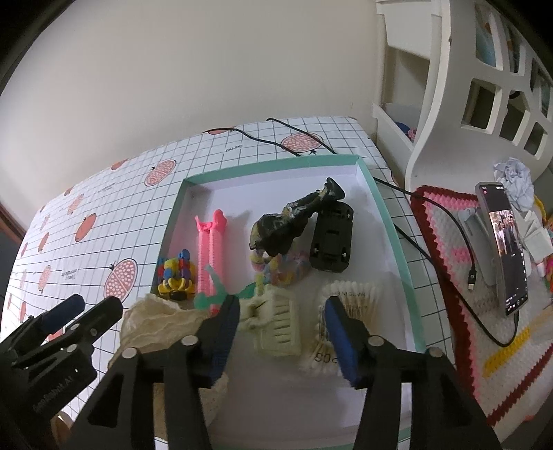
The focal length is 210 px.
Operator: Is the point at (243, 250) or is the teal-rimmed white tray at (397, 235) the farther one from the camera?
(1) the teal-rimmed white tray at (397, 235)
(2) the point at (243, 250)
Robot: 2
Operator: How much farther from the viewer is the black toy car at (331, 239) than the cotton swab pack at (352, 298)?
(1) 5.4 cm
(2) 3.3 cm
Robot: 2
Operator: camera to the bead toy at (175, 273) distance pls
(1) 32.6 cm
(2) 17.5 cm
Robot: 2
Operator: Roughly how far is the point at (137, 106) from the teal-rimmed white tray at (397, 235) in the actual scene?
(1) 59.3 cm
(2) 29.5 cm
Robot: 1
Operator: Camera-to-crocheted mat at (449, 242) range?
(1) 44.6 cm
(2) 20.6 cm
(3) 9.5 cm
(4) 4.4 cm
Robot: 2
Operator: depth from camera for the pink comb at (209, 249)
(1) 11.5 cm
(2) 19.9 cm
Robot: 2
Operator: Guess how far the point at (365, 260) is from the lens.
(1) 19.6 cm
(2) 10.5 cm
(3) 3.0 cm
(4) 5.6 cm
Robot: 1
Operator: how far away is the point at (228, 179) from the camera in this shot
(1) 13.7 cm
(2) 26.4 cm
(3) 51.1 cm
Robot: 2
